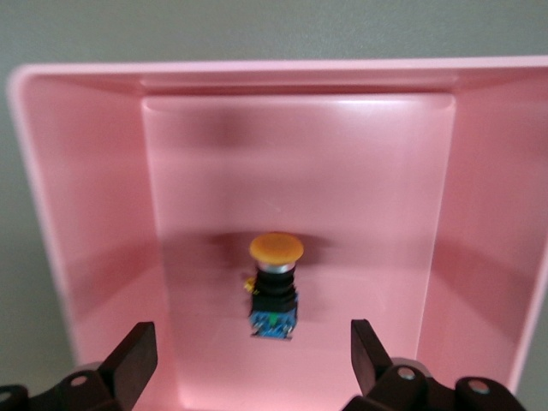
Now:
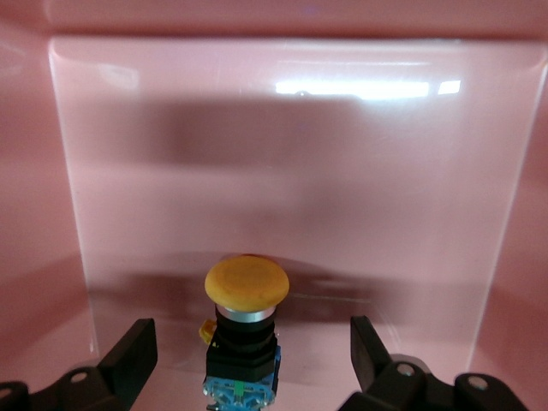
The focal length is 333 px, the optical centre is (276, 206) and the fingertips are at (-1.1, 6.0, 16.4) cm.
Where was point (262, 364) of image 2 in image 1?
[288, 301]
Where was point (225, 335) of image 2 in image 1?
[263, 282]
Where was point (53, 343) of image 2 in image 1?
[134, 289]
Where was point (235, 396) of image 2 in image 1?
[270, 325]
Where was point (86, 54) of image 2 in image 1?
[167, 106]
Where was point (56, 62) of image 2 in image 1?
[145, 112]
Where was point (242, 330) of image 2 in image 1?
[274, 279]
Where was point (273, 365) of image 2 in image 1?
[294, 304]
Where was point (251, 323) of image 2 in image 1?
[280, 274]
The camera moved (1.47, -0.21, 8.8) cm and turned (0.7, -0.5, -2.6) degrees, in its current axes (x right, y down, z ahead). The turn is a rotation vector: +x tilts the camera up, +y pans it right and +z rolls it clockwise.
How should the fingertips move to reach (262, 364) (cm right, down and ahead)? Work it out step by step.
Match in image 1: (288, 301)
Lens distortion: small
Without the rotation = (288, 301) rotated by (-0.7, 0.5, 2.6) degrees = (287, 306)
Parallax in y = 306 - 364 = -58 px
Pixels from centre = 306 - 206 = 100 px
Depth = (focal length * move down - pixels from centre * move ahead) / parallax = (333 * (-0.21) - 100 * 8.8) / (-58) = (-69.93 - 880) / (-58) = -949.93 / (-58) = 16.4 cm
Right of the camera = (x - centre x) * depth / focal length = (262 - 276) * 16.4 / 333 = -0.7 cm
Down from the camera = (y - centre y) * depth / focal length = (364 - 206) * 16.4 / 333 = 7.8 cm
Offset = (right, down, depth) - fingertips = (-0.7, 7.8, 16.4) - (-1.1, 6.0, 16.4) = (0.4, 1.8, 0.0) cm
Between the fingers? no
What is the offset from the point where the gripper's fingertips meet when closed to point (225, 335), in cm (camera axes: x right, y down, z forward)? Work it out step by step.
Match in image 1: (263, 282)
Lens distortion: small
Without the rotation = (263, 282) rotated by (-0.7, 0.5, 2.6) degrees = (262, 286)
Parallax in y = 286 - 335 = -49 px
Pixels from centre = 286 - 206 = 80 px
Depth = (focal length * move down - pixels from centre * move ahead) / parallax = (333 * (-0.21) - 80 * 8.8) / (-49) = (-69.93 - 704) / (-49) = -773.93 / (-49) = 15.8 cm
Right of the camera = (x - centre x) * depth / focal length = (225 - 276) * 15.8 / 333 = -2.4 cm
Down from the camera = (y - centre y) * depth / focal length = (335 - 206) * 15.8 / 333 = 6.1 cm
Offset = (right, down, depth) - fingertips = (-2.4, 6.1, 15.8) - (-1.1, 6.0, 16.4) = (-1.3, 0.1, -0.6) cm
Between the fingers? yes
